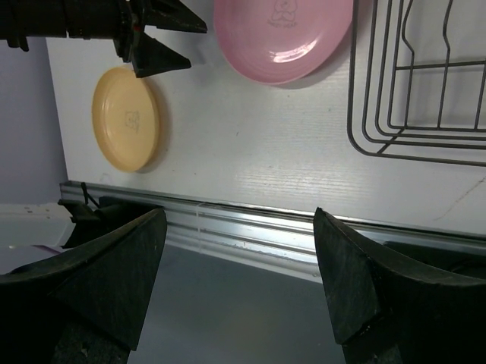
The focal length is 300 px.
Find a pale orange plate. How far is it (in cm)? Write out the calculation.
Position in the image: (125, 113)
Edge pixels: (116, 67), (135, 170)
Apparent size = √((135 - 116)² + (170 - 67)²) = 105 px
Actual size ≈ 19.8 cm
Depth = focal length × actual size / apparent size = 300 × 19.8 / 105 = 56.6 cm
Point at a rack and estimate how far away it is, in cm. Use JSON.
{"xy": [415, 110], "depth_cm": 32.4}
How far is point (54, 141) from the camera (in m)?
0.781
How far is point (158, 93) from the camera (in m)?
0.537
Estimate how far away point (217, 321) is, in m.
0.557
